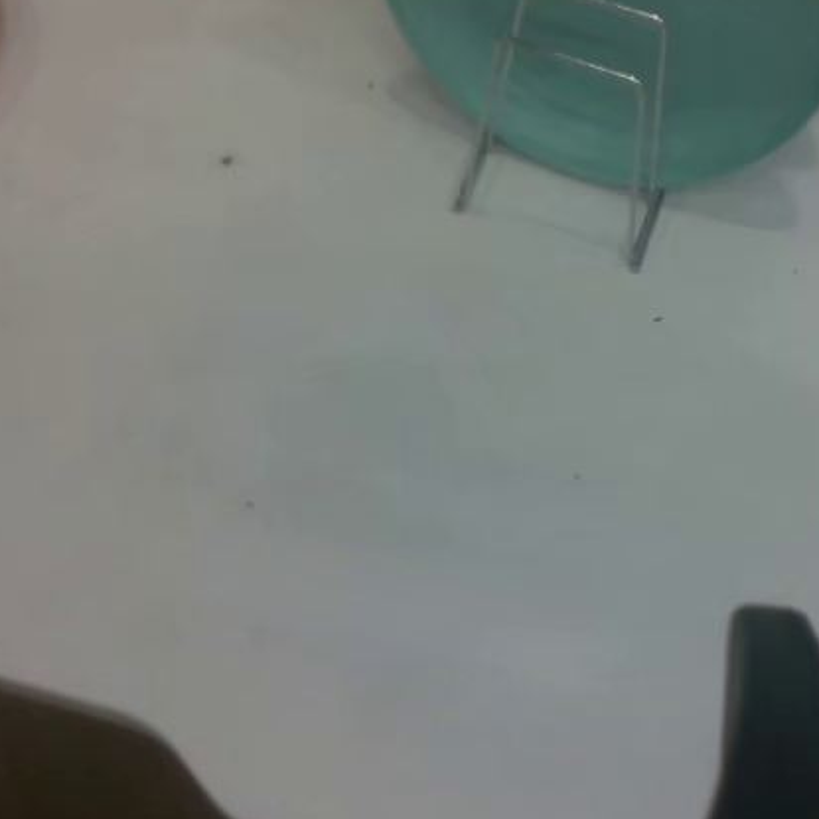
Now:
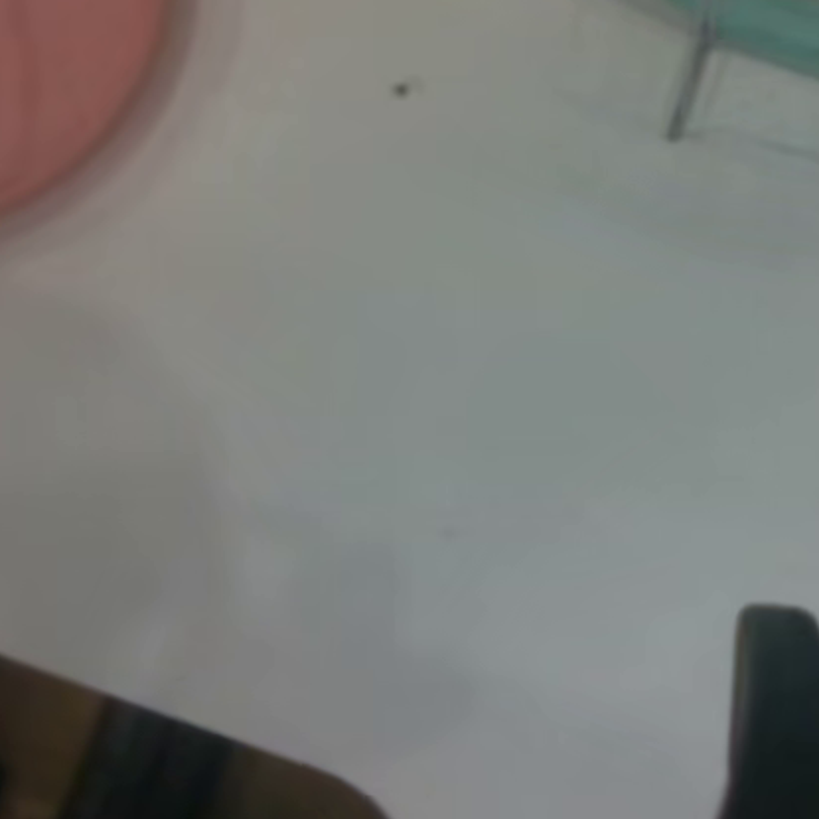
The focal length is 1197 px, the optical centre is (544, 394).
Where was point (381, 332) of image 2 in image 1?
[202, 345]
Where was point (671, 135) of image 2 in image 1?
[457, 207]
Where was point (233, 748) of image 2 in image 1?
[32, 697]
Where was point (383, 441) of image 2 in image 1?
[199, 431]
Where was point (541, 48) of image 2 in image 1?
[351, 142]
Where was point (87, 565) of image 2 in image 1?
out of view
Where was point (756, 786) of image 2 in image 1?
on the gripper
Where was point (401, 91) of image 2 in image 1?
[229, 164]
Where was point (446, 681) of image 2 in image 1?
[249, 630]
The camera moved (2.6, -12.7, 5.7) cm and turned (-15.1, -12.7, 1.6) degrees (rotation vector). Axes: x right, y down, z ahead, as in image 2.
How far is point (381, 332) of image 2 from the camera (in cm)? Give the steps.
In image 1: (202, 345)
Lens distortion: small
With the camera's turn undone = (202, 345) rotated by (15.1, 12.7, -1.6) degrees = (463, 31)
Shift in y = 31 − 332 = -301 px
Pixels from centre = 31 − 394 = -363 px
Depth = (focal length × move down − pixels from centre × move ahead) / shift = (1197 × (-12.7) − (-363) × 5.7) / (-301) = (-15201.9 − (-2069.1)) / (-301) = -13132.8 / (-301) = 43.6 cm
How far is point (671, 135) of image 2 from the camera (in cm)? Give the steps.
In image 1: (457, 207)
Lens distortion: small
With the camera's turn undone = (457, 207) rotated by (15.1, 12.7, -1.6) degrees = (719, -144)
Shift in y = -144 − 135 = -279 px
Pixels from centre = -144 − 394 = -538 px
Depth = (focal length × move down − pixels from centre × move ahead) / shift = (1197 × (-12.7) − (-538) × 5.7) / (-279) = (-15201.9 − (-3066.6)) / (-279) = -12135.3 / (-279) = 43.5 cm
